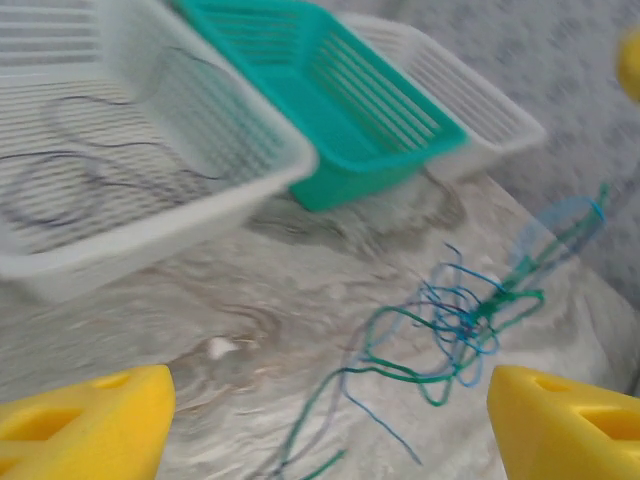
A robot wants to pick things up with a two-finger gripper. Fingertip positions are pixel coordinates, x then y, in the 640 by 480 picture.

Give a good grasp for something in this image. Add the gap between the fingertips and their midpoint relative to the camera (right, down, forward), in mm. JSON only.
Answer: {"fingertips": [[462, 298], [500, 323]], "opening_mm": 47, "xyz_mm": [163, 74, 406]}

